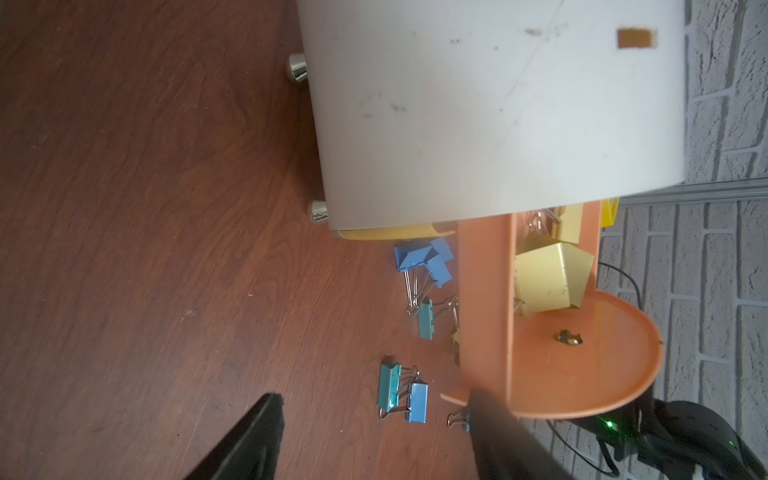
Q: how far are the fingertips from the blue clip at pixel (420, 389)?
(A) 21 cm
(B) 33 cm
B
I need to line up with the binder clip at pixel (396, 377). How far sideways?
(A) 2 cm left
(B) 2 cm right
B
How far forward is the binder clip at pixel (396, 377), measured from the fingertips along where the gripper points?
(A) 18 cm
(B) 61 cm
(C) 10 cm
(D) 33 cm
A
